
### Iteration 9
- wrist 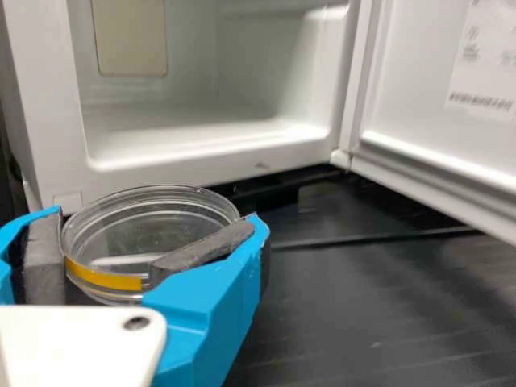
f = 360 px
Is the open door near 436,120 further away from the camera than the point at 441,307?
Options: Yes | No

Yes

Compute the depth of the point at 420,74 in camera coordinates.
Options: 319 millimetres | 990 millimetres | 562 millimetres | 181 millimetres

319 millimetres

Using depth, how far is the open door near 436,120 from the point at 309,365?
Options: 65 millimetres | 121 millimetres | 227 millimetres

227 millimetres


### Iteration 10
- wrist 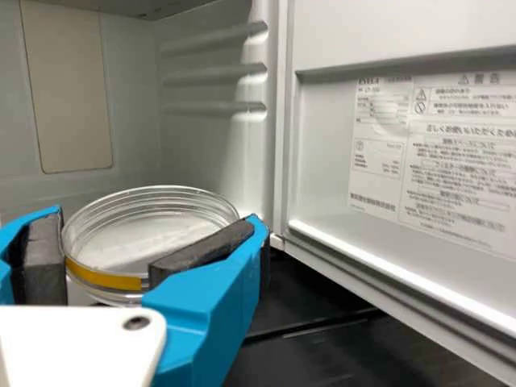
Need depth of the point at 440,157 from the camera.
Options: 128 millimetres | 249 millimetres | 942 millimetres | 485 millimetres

249 millimetres

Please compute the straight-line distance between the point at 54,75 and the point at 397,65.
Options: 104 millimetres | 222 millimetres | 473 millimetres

473 millimetres

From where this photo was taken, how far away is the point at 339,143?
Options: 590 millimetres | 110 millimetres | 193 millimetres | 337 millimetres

337 millimetres

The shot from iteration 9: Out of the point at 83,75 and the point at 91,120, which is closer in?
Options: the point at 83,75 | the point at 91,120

the point at 91,120

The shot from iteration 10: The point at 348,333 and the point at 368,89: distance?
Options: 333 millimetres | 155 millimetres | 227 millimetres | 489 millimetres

227 millimetres

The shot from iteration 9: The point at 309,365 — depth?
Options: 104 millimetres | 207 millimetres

207 millimetres

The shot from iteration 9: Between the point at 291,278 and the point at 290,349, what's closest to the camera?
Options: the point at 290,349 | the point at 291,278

the point at 290,349

